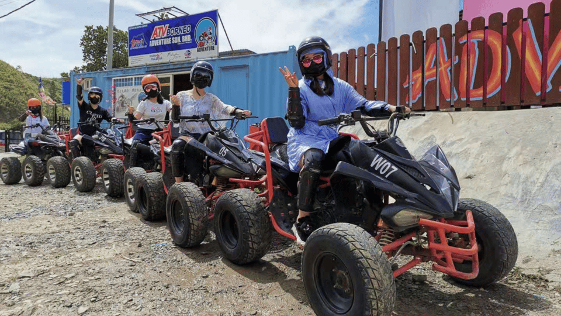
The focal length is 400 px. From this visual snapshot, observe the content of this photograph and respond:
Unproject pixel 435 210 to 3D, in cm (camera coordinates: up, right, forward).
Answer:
(-32, 95, 244)

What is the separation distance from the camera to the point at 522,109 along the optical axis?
242 inches

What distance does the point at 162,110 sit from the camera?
7113 mm

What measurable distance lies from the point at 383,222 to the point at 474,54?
216 inches

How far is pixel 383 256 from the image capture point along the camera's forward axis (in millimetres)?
2334

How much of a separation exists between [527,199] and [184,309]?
146 inches

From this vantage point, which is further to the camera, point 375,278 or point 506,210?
point 506,210

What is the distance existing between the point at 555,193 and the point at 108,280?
4.48 meters

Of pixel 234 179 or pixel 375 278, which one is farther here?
pixel 234 179

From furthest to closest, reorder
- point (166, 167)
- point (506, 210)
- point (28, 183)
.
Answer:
1. point (28, 183)
2. point (166, 167)
3. point (506, 210)

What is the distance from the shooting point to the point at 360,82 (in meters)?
8.80

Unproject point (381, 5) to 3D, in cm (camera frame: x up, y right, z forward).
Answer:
(417, 276, 1089)

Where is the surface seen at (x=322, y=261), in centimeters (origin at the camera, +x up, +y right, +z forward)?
(-69, 28, 266)

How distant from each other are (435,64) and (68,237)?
22.0 feet

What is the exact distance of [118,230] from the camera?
204 inches

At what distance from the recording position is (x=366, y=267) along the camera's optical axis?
227 centimetres

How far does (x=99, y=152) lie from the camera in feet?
27.7

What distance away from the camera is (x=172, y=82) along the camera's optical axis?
12.3 meters

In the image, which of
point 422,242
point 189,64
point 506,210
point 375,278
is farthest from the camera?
point 189,64

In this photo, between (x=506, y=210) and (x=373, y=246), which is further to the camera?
(x=506, y=210)

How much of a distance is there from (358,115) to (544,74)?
498 centimetres

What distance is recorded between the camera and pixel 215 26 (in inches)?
498

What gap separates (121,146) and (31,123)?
4336 millimetres
